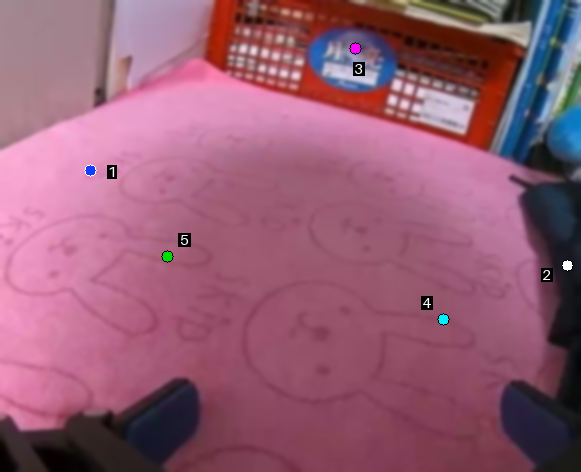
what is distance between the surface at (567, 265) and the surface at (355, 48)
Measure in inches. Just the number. 14.1
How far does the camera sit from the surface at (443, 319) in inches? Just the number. 8.4
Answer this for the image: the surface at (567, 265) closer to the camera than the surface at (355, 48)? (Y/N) Y
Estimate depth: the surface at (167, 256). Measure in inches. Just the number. 8.7
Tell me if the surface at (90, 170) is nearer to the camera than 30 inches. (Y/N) Y
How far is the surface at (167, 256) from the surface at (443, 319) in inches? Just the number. 5.4
